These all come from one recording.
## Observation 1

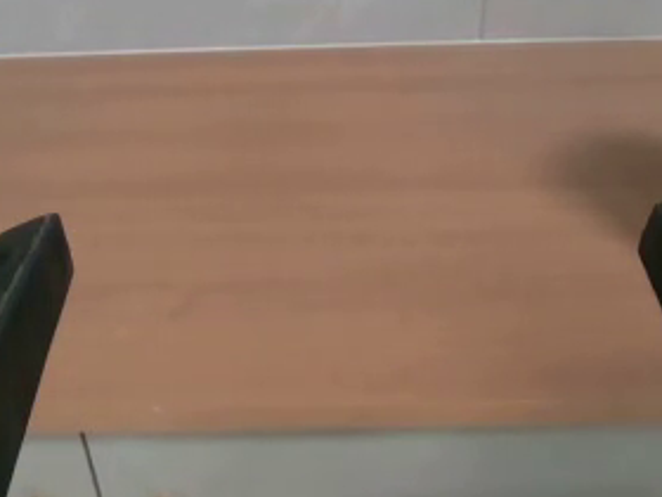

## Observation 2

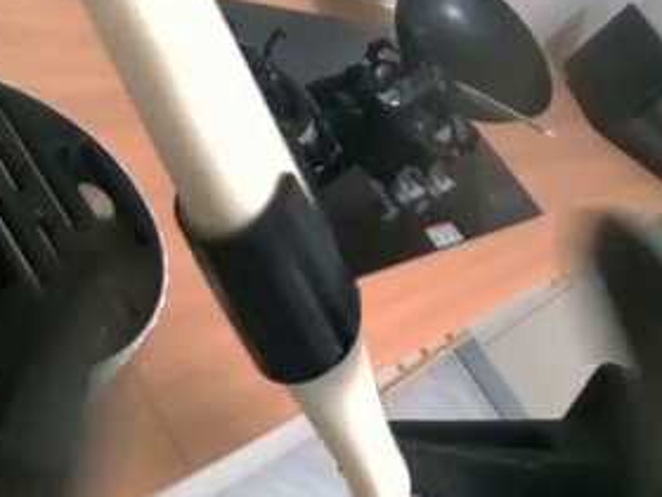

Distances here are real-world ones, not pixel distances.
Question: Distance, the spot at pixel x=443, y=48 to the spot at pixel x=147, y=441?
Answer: 79 centimetres

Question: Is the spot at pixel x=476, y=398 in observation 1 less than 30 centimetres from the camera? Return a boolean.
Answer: false

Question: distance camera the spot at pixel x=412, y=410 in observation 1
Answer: 38 centimetres

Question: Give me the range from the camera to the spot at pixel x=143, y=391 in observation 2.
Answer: 48 centimetres

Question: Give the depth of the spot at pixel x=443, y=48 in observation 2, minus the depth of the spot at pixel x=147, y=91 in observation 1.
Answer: 32 centimetres

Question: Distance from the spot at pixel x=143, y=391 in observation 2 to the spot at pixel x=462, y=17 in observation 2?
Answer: 81 centimetres

